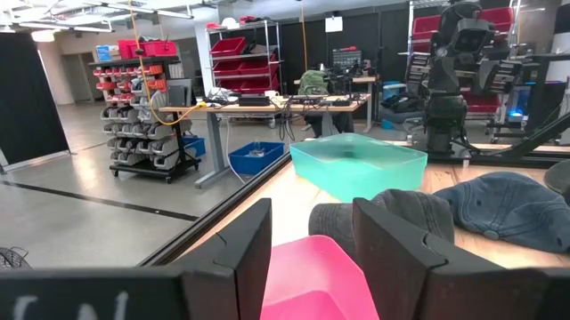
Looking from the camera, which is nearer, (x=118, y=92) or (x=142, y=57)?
(x=142, y=57)

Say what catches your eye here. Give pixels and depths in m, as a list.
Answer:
- teal bin [356,164]: 0.716 m
- red bin [316,276]: 0.333 m

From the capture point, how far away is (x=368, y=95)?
7.929 feet

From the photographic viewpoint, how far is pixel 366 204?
9.7cm

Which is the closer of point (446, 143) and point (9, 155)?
point (446, 143)

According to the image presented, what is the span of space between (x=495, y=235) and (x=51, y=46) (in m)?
7.352

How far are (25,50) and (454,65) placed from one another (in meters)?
4.902

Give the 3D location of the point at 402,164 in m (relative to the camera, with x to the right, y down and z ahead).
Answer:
(0.209, 0.003, 0.523)

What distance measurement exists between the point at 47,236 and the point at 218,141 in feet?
5.441

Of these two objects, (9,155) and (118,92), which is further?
(9,155)

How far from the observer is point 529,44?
3.130 meters

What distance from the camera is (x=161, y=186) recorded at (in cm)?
304.1

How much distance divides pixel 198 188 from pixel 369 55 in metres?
2.967

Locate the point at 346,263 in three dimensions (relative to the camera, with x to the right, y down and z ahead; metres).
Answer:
(0.065, 0.112, 0.321)

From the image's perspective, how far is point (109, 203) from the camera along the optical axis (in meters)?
2.725

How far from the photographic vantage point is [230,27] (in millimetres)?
4750

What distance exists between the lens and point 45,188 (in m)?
3.168

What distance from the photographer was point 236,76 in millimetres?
4633
